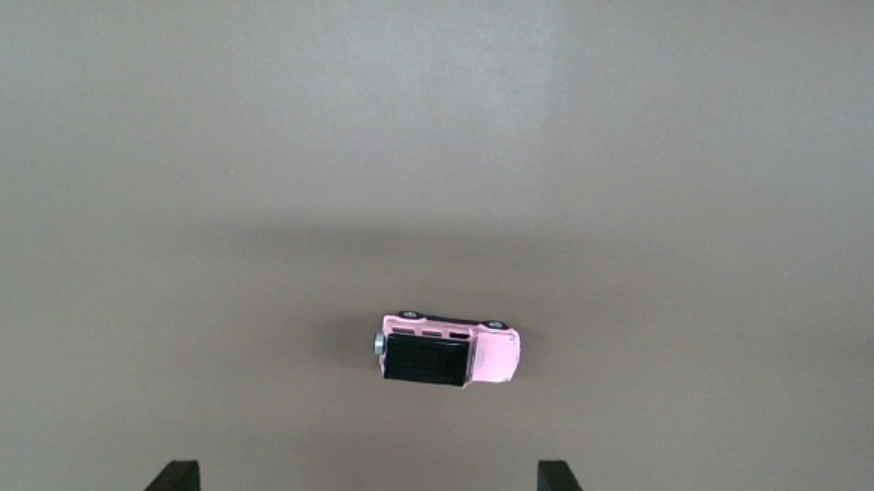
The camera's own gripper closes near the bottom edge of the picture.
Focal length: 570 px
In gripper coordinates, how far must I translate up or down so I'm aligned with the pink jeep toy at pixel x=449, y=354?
down: 50 mm
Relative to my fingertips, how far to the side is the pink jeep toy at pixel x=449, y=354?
right: 47 mm
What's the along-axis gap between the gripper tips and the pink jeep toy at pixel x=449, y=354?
approximately 319 mm
